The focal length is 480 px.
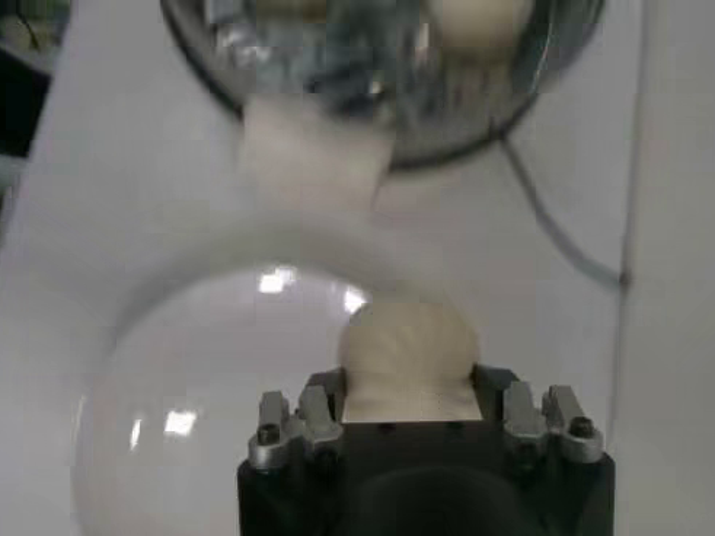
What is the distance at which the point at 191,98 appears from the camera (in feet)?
1.589

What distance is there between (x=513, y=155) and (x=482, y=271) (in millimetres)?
134

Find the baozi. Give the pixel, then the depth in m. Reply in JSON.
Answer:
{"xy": [407, 360], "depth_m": 0.233}

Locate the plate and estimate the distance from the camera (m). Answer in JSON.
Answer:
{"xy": [207, 393], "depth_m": 0.440}

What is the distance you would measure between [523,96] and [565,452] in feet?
0.731

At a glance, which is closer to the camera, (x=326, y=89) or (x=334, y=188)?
(x=334, y=188)

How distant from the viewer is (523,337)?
1.576ft

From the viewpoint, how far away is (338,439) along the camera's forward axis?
0.156 meters

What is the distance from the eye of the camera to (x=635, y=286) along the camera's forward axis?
48.9 cm

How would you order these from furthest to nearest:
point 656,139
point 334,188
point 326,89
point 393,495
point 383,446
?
1. point 656,139
2. point 326,89
3. point 334,188
4. point 383,446
5. point 393,495

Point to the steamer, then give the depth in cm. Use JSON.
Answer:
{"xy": [367, 58], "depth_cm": 34.5}

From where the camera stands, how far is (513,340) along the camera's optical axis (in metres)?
0.479

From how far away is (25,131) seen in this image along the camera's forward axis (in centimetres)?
93.3

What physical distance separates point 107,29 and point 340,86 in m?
0.291

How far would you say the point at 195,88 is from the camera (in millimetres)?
486

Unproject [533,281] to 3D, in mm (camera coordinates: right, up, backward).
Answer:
(186, -15, -490)

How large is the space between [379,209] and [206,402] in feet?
0.799

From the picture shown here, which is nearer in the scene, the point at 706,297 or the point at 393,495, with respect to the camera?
the point at 393,495

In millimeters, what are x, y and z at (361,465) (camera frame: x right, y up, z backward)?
(2, -61, -148)

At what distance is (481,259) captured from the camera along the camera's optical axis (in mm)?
488
